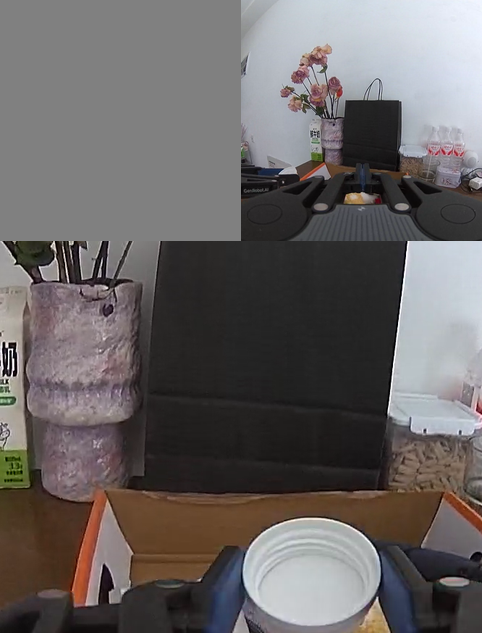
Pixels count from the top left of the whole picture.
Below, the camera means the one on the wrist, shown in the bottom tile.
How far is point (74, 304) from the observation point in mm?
524

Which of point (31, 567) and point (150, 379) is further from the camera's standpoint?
point (150, 379)

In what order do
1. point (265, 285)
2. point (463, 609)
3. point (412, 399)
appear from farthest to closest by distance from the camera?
point (412, 399) > point (265, 285) > point (463, 609)

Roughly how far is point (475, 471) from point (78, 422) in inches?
17.48

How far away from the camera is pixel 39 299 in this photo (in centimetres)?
53.3

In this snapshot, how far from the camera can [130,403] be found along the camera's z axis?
1.935ft

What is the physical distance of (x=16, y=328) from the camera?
56.8cm

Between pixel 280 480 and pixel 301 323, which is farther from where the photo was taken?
pixel 280 480

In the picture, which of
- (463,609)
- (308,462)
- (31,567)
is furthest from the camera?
(308,462)

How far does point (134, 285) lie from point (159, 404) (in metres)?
0.131

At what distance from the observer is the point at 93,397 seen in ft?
1.835

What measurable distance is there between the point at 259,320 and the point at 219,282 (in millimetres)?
57

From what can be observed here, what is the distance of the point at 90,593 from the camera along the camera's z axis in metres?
0.344

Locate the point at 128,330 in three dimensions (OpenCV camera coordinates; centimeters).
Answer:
(-12.3, -11.3, 56.6)

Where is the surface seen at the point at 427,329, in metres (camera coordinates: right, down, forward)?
(0.239, -0.140, 0.656)

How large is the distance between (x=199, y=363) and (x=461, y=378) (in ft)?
1.165

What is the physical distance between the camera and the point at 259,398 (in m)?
0.570

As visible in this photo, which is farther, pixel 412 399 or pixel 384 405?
pixel 412 399

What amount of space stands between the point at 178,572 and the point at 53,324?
0.280 m

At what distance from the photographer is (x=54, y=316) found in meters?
0.529

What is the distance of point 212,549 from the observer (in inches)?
19.64

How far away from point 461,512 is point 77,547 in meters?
0.374

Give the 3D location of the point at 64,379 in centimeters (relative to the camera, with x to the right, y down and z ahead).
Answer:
(-18.7, -5.9, 54.5)
